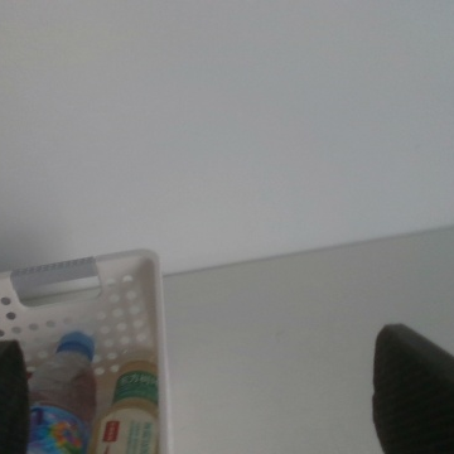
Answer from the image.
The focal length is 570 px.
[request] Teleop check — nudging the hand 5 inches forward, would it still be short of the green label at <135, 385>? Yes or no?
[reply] Yes.
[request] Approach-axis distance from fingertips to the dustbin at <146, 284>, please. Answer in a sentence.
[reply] Along the tool axis, the dustbin at <146, 284> sits beyond the tool tip by 13.2 inches.
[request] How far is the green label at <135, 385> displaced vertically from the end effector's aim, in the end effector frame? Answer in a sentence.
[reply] In the gripper's frame, the green label at <135, 385> sits relative to its pointing line, up or down, at 8.2 inches down.
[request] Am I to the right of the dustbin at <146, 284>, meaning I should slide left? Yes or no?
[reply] Yes.
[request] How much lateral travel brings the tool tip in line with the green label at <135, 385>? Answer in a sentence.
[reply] Lining my fingers up with the green label at <135, 385> takes a sideways move of 1.8 inches left.
